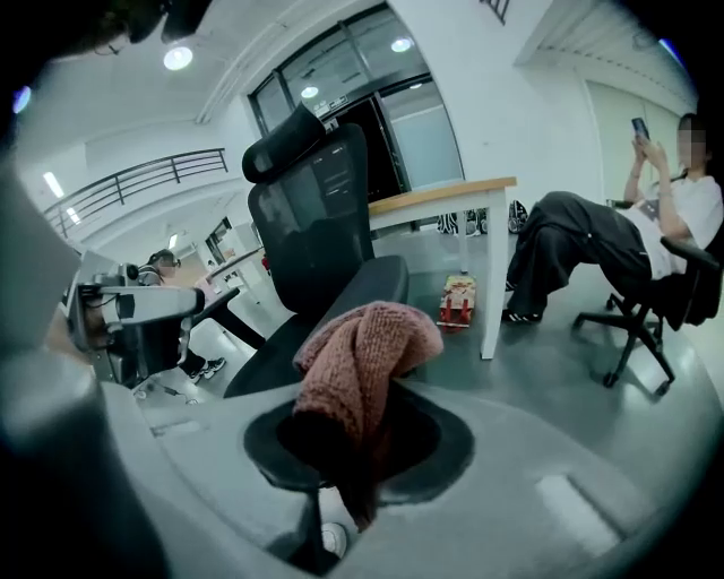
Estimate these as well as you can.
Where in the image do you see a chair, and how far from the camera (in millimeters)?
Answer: (317, 215), 479 mm
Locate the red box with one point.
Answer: (459, 300)
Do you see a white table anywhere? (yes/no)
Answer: Yes.
